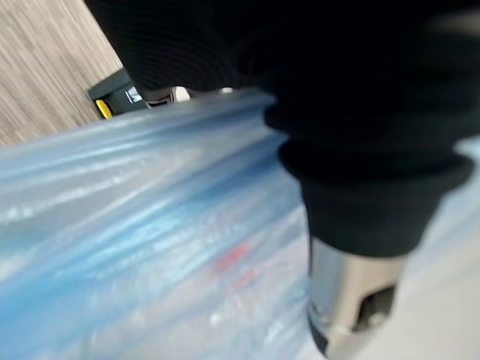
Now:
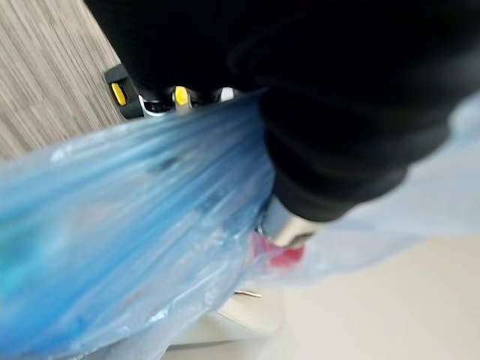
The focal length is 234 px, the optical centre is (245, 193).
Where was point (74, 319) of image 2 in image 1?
out of view
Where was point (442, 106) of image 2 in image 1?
on the gripper
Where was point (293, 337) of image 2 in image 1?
hidden
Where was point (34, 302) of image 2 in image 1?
out of view
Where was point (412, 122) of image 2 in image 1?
on the gripper
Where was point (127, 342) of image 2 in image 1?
out of view
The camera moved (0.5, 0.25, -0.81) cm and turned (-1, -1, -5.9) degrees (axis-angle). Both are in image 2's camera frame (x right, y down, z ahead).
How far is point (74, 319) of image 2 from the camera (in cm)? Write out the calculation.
Same point in image 1: out of view, so can't triangulate
Depth by eye ≈ 8.3 cm
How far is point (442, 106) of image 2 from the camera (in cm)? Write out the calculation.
Same point in image 1: it moves with the camera, so can't triangulate
Depth by eye ≈ 4.8 cm
